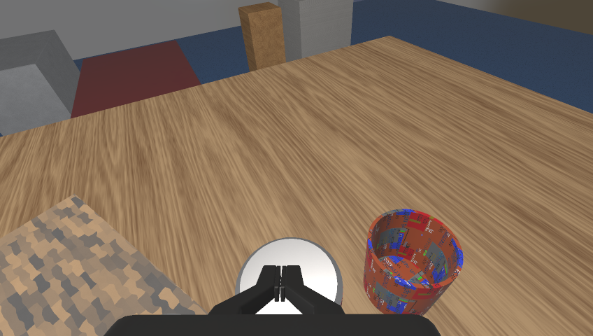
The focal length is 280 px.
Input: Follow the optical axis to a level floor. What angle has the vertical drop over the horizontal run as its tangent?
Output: ~42°
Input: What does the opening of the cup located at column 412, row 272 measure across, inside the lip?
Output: ~7.1 cm
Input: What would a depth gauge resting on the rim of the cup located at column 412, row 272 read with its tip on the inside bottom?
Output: ~7.4 cm
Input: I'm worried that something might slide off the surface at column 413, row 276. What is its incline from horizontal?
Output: ~0°
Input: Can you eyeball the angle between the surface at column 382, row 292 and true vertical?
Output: ~3°
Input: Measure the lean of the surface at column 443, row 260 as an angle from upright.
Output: ~3°
